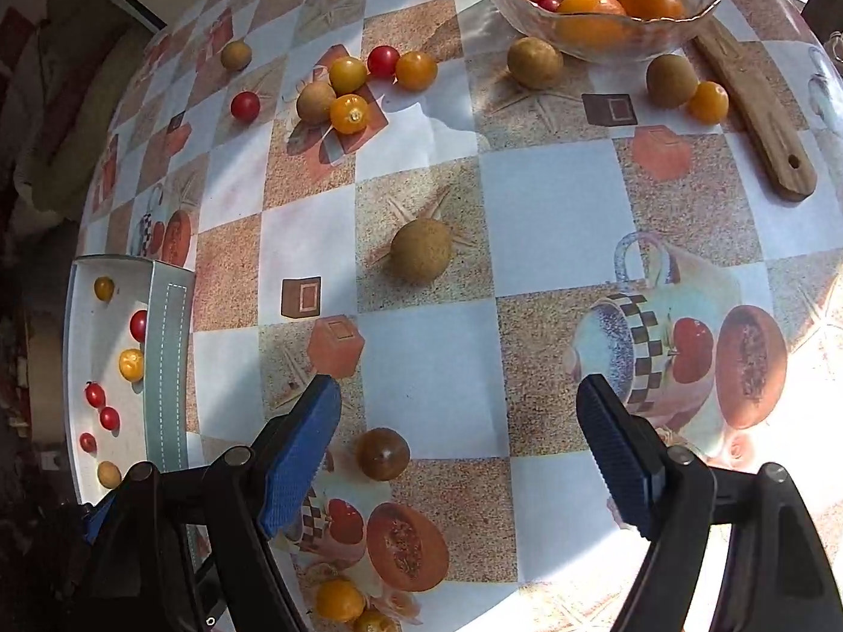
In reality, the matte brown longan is 0.9 inches wide.
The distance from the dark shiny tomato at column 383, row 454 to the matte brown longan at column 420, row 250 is 3.2 inches.
